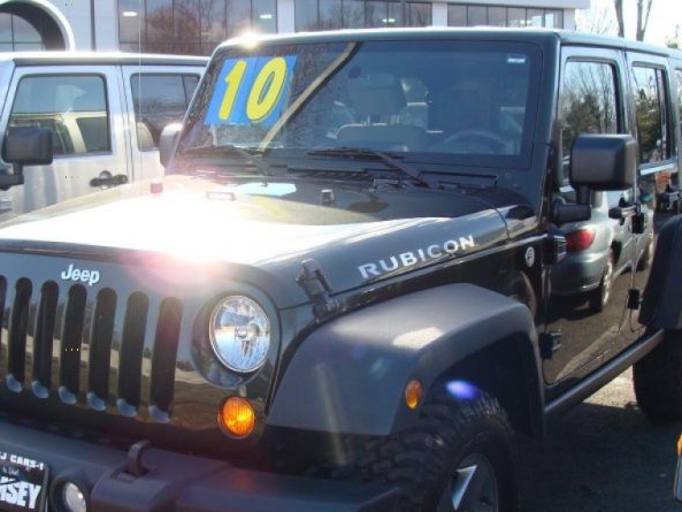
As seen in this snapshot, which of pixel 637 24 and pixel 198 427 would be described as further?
pixel 637 24

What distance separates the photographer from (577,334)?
4.01 meters

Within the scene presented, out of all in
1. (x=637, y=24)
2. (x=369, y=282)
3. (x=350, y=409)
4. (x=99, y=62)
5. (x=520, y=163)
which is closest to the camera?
(x=350, y=409)

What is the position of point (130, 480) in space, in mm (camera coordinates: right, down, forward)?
(-540, 576, 2432)

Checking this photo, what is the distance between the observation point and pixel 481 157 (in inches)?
147

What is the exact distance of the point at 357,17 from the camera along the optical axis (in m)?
36.5

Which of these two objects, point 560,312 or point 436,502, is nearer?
point 436,502

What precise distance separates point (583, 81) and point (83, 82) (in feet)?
11.0

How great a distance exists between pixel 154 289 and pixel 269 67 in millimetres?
1817

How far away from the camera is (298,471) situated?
2.57 metres

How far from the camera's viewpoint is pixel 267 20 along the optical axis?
3522cm

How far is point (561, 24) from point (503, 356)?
134ft

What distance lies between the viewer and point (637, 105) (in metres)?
4.74

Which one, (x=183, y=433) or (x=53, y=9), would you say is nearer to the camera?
(x=183, y=433)

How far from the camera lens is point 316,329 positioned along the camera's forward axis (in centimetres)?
257

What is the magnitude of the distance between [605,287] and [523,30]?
1.14 m

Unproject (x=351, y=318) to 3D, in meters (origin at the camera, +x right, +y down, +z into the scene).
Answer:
(0.03, 0.17, 2.67)

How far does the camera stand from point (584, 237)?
3.99 meters

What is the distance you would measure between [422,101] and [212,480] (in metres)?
1.95

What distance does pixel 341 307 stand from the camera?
8.82 ft

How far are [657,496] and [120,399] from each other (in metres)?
2.73

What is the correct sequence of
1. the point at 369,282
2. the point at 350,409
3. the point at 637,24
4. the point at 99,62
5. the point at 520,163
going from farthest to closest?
the point at 637,24 > the point at 99,62 > the point at 520,163 > the point at 369,282 > the point at 350,409

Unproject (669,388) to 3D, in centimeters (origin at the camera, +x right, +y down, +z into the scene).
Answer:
(175, 71, 521)
